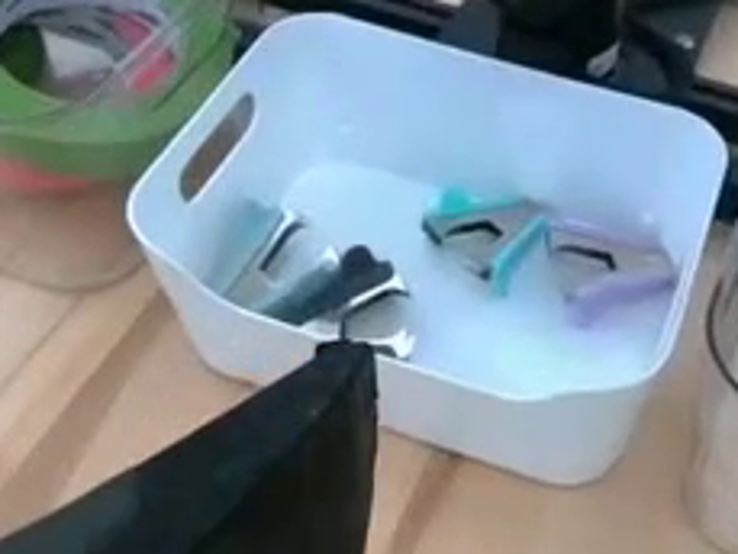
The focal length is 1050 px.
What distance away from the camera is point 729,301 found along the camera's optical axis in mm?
432

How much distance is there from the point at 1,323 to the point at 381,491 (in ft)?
0.565

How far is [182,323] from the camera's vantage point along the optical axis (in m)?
0.448

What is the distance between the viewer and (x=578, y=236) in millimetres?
443

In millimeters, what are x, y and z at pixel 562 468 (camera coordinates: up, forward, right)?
(-70, 381, 72)

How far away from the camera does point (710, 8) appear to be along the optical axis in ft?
1.752

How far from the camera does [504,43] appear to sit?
1.467ft

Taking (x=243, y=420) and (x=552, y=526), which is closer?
(x=243, y=420)

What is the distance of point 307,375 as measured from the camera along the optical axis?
100 mm

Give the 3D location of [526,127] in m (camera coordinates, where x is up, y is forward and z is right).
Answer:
(0.063, 0.433, 0.067)

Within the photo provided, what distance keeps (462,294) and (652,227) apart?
86mm

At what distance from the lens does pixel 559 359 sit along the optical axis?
16.38 inches

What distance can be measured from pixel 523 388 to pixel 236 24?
241 mm

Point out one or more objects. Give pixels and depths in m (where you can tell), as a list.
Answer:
- white bin [520,401]
- stapler removers [549,249]: 0.442 m
- tape rolls [1,37]: 0.472 m

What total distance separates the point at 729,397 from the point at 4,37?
0.340 metres

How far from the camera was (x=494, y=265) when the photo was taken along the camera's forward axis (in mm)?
431

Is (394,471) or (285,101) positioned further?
(285,101)
